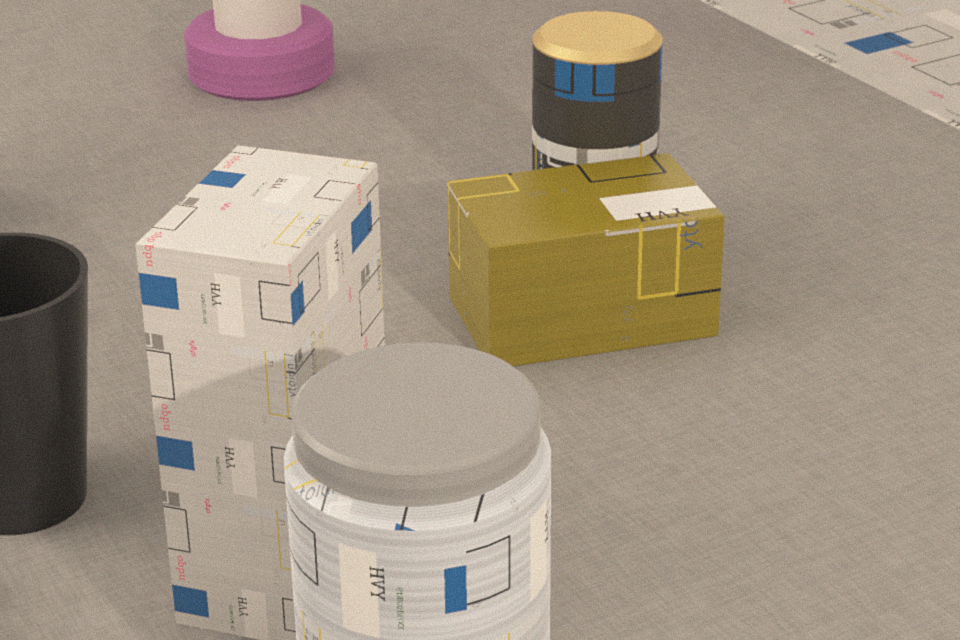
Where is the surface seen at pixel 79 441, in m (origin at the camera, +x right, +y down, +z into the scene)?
(-0.169, 0.051, 0.834)

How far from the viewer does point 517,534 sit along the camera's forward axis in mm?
623

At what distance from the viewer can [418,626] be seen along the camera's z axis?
2.042 feet

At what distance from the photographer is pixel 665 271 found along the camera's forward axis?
94.9cm

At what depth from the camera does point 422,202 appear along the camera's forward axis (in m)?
1.113

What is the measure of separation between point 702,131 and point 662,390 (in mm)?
306

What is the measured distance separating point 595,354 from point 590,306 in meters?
0.028

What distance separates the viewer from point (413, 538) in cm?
60.6

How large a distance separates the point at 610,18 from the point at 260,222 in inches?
14.27

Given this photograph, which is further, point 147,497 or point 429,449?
point 147,497

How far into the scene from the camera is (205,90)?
1.251 meters

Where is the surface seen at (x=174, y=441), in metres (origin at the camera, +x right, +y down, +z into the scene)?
(-0.113, 0.045, 0.736)

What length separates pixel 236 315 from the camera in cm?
70.0

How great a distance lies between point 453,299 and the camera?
1.005 m

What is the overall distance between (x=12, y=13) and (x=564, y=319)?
0.614 meters

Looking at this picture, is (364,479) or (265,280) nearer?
(364,479)

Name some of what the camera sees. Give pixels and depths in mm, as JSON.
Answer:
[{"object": "jar", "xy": [419, 499], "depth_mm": 604}]

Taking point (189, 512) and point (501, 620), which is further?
point (189, 512)
